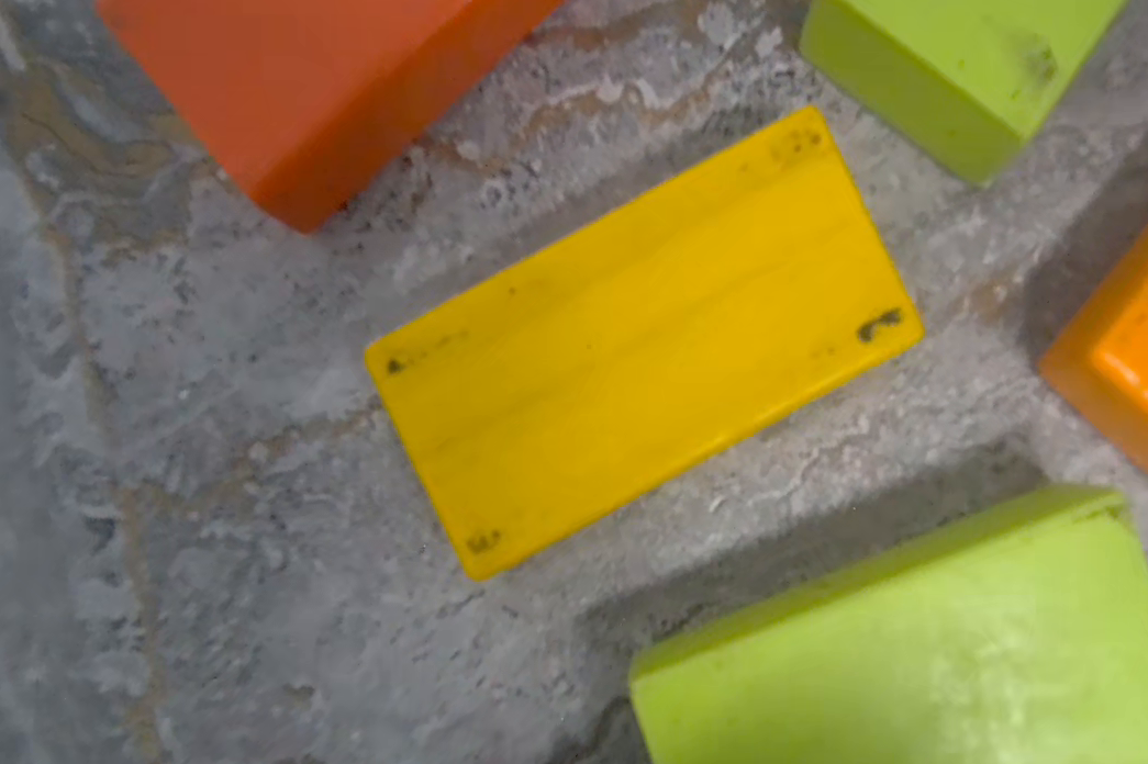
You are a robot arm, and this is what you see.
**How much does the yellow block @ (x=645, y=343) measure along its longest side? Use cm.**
Around 5.7 cm.

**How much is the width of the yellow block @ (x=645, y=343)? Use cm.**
Around 2.8 cm.

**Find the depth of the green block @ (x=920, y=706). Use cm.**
Around 8.2 cm.

